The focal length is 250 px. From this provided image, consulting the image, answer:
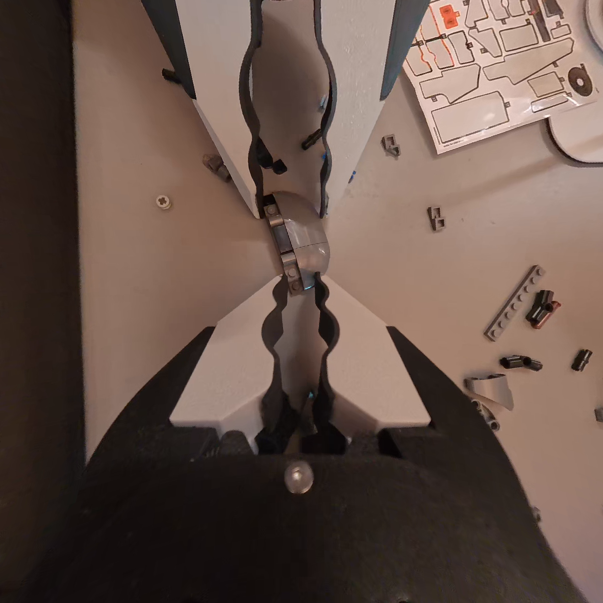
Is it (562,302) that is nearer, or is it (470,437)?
(470,437)

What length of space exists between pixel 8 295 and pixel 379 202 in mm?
211

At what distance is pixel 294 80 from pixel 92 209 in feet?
0.51

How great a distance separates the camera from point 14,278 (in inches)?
4.89

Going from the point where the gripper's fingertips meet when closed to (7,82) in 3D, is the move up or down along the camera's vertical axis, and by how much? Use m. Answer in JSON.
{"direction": "up", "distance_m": 0.098}

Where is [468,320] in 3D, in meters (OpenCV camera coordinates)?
(0.113, 0.013, 0.172)

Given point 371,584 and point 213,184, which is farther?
point 213,184

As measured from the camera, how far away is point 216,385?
72mm

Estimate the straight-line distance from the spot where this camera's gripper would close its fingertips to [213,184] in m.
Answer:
0.08

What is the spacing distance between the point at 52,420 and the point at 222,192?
152mm

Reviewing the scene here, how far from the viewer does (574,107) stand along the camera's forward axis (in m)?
0.19

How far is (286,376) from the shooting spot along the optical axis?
155 mm

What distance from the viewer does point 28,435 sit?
12.0 cm

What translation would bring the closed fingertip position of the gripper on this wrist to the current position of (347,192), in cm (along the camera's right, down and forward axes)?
(3.0, -5.9, 1.7)

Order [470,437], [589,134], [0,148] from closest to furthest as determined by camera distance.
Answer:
[470,437] < [0,148] < [589,134]

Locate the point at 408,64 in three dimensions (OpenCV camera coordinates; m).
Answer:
(0.076, -0.167, 0.178)

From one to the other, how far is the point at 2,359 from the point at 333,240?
7.16 inches

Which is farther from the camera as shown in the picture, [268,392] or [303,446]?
[303,446]

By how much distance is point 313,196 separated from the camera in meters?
0.17

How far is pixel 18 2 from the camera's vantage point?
0.14 meters

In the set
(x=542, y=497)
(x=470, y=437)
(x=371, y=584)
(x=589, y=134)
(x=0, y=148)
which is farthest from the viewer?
(x=589, y=134)

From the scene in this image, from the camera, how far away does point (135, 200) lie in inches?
6.03

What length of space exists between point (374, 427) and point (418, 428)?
0.01 metres

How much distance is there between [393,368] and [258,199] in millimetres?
115

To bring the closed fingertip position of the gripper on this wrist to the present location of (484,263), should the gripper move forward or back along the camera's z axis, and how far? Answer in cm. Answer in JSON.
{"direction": "forward", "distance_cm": 2.4}

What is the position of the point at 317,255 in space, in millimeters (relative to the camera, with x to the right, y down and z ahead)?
(10, -28, 157)

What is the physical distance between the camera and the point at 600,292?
0.18m
